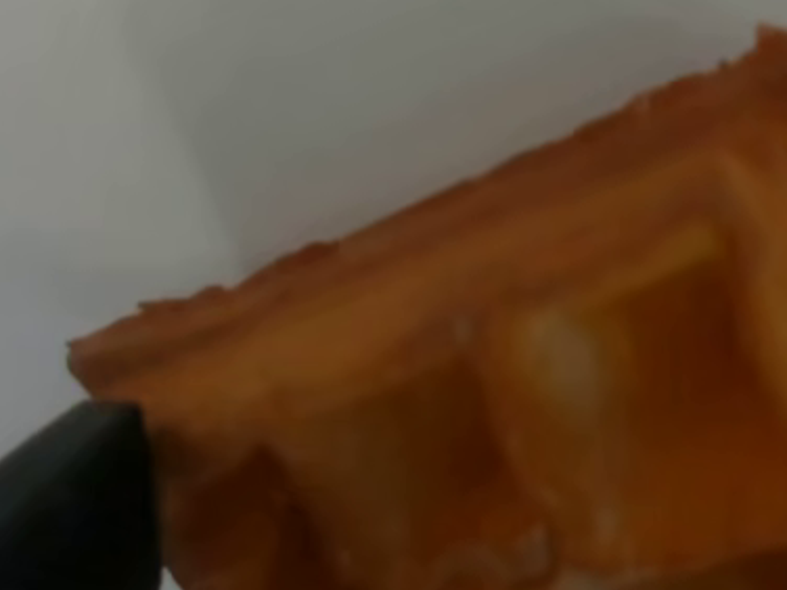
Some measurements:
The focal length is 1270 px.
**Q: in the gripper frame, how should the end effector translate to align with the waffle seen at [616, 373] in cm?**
right: 0.0, up: 2.1

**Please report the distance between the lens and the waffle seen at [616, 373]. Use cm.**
10.1

